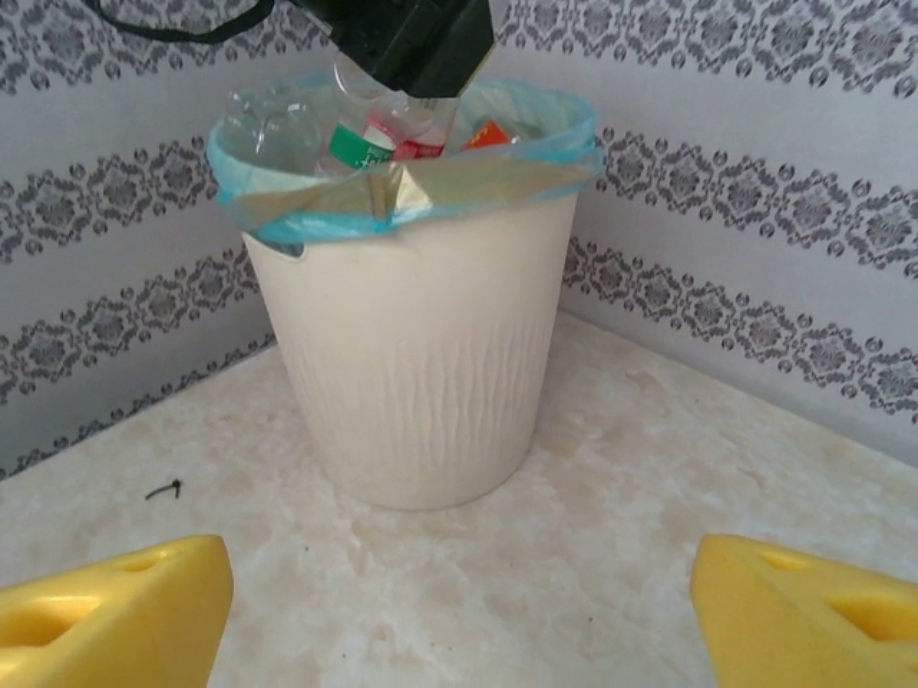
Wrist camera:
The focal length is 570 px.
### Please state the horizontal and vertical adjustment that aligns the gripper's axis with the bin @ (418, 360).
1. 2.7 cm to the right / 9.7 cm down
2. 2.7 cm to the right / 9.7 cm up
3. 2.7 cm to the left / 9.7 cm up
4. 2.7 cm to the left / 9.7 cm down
4

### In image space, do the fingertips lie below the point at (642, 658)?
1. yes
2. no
2

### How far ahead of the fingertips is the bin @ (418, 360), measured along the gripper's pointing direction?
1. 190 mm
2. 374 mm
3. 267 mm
3

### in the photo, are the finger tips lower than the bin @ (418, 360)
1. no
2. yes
2

